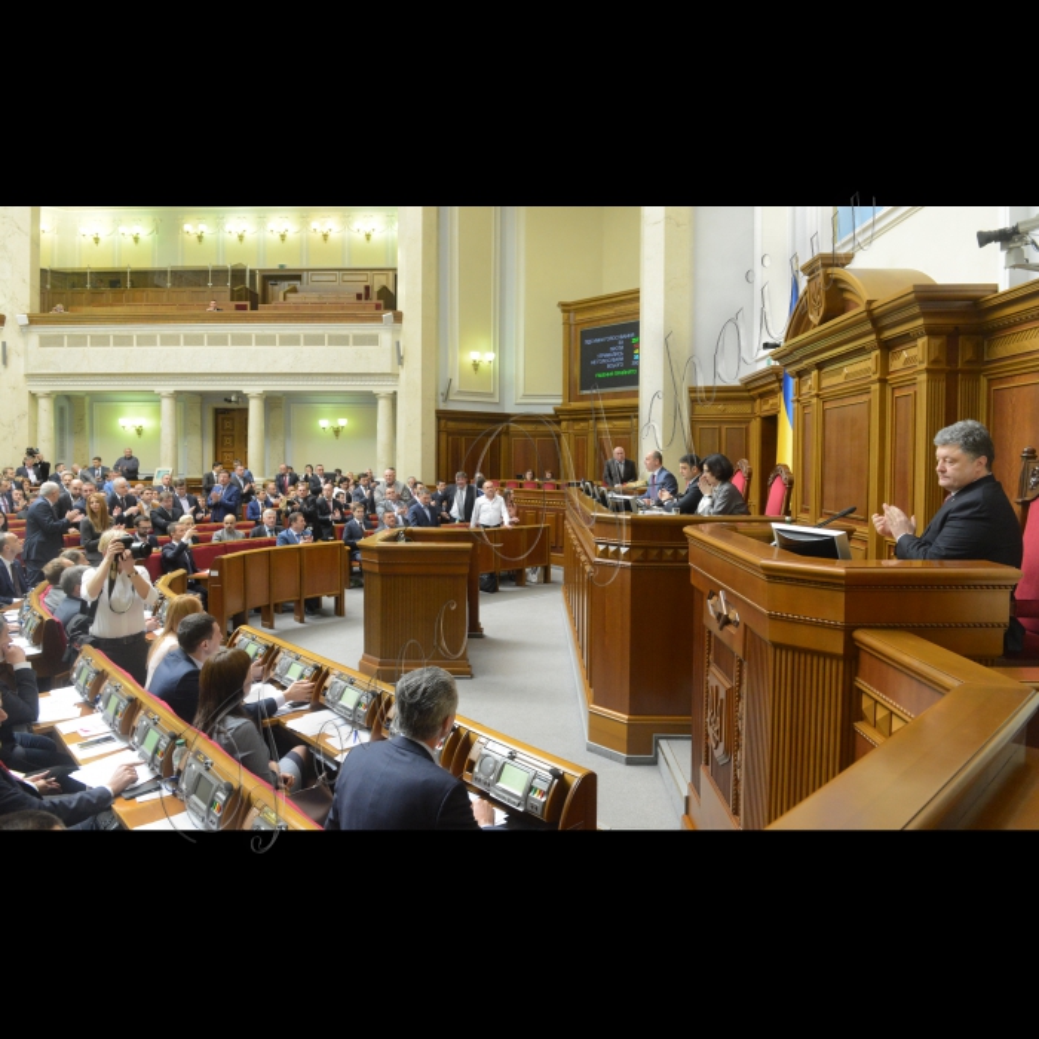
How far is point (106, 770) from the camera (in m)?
3.04
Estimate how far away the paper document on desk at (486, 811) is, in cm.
265.6
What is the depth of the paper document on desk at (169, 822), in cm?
249.8
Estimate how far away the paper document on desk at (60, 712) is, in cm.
389.3
